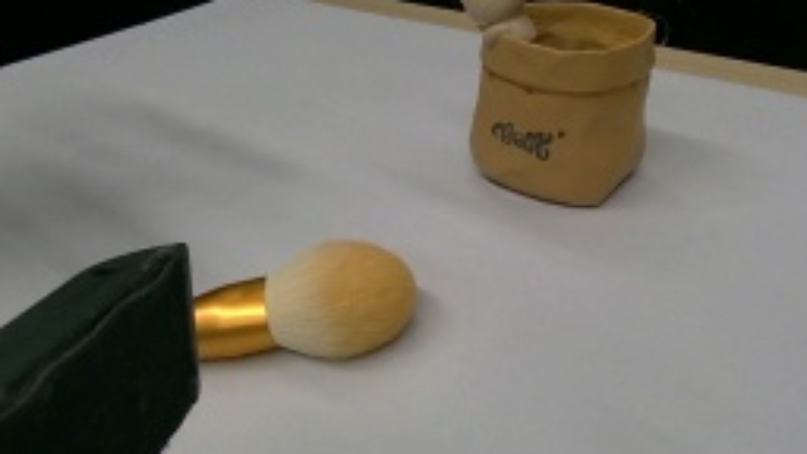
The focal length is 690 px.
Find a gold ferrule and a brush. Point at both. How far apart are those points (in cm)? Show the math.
Gold ferrule: at (231, 307), depth: about 24.4 cm
Brush: at (329, 307), depth: about 23.5 cm
Gap in the image plane: about 3.7 cm
Depth gap = 24.4 - 23.5 = 0.9 cm
Straight-line distance = sqrt(gap in the image plane^2 + depth gap^2) = sqrt(3.7^2 + 0.9^2) = 3.8 cm
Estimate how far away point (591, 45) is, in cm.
33.9
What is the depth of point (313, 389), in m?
0.24
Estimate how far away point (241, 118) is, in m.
0.44
